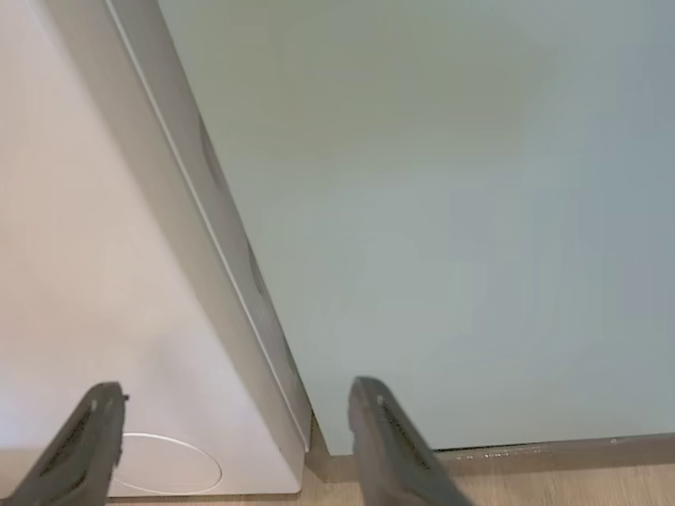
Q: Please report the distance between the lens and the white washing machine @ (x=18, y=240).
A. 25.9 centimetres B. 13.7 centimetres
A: A.
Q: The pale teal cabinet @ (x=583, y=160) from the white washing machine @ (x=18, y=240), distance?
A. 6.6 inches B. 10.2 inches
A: B.
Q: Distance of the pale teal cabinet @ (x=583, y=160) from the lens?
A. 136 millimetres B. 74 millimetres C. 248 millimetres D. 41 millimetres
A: C.
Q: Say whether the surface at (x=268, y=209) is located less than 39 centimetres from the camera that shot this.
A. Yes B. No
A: A.
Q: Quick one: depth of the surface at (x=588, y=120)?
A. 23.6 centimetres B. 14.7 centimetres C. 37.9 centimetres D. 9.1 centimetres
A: A.
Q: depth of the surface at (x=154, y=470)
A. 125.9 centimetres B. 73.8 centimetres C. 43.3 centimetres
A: C.
